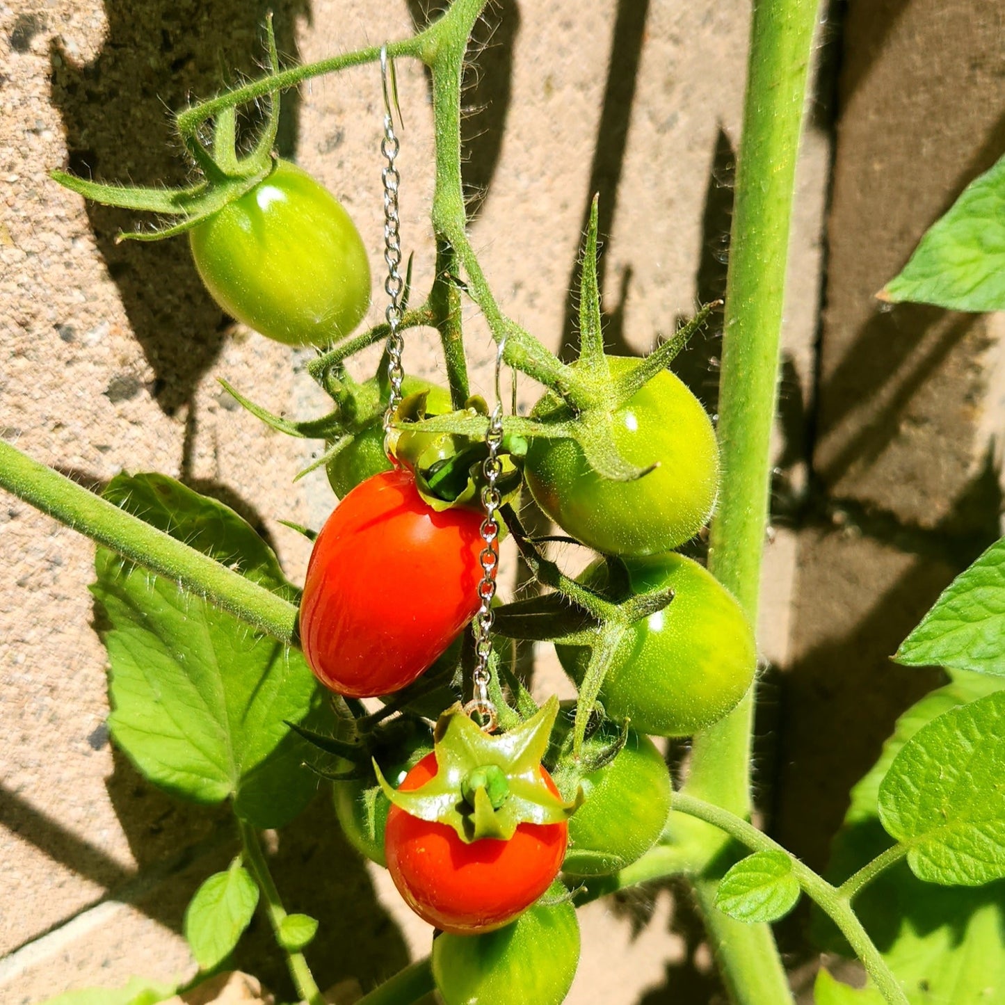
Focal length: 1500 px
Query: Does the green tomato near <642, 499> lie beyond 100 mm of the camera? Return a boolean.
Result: True
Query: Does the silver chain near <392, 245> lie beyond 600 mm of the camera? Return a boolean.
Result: False
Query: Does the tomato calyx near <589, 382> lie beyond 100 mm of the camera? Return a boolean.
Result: True
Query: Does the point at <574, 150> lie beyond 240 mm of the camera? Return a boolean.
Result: True
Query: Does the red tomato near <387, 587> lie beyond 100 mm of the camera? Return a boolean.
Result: True
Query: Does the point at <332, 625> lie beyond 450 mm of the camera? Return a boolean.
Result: False
